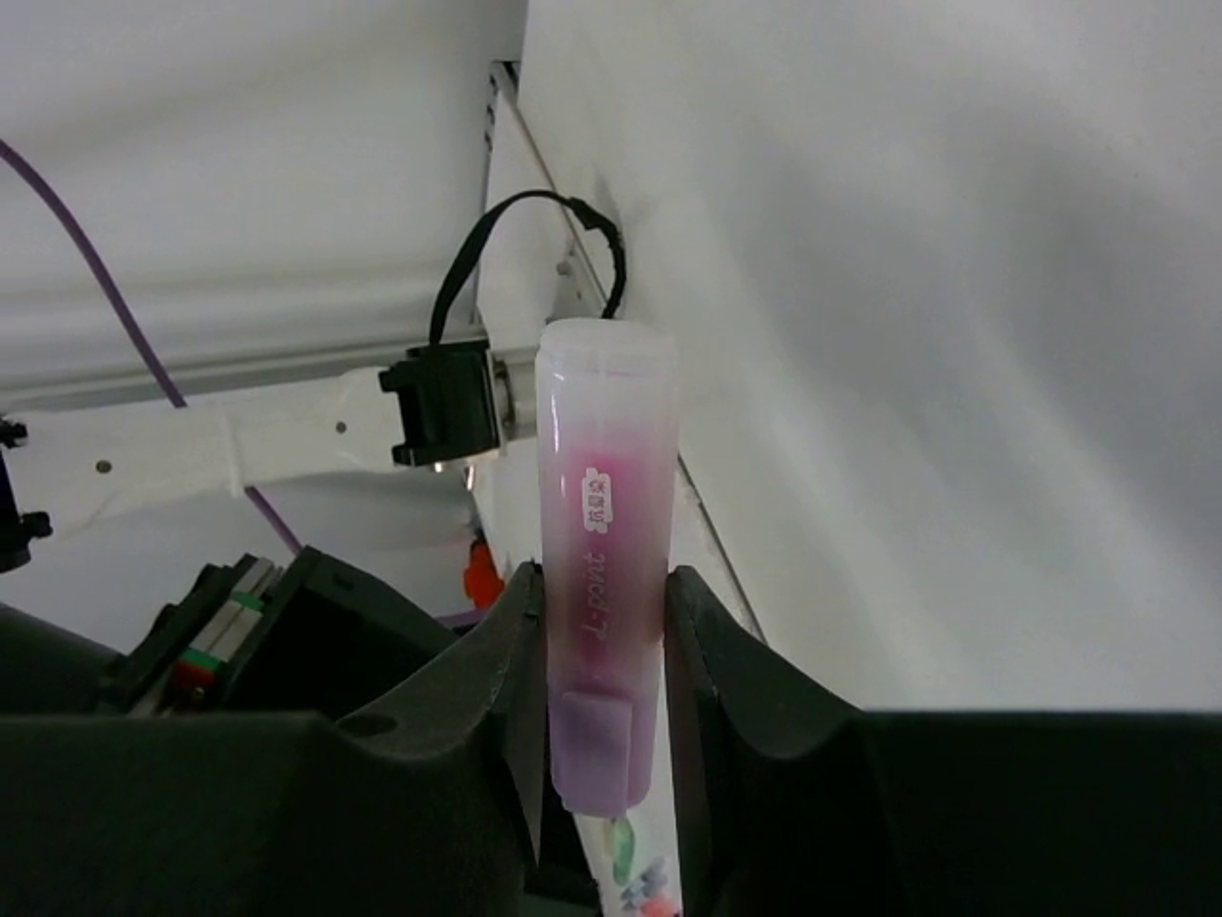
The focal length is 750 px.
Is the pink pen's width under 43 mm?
yes
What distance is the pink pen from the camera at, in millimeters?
132 mm
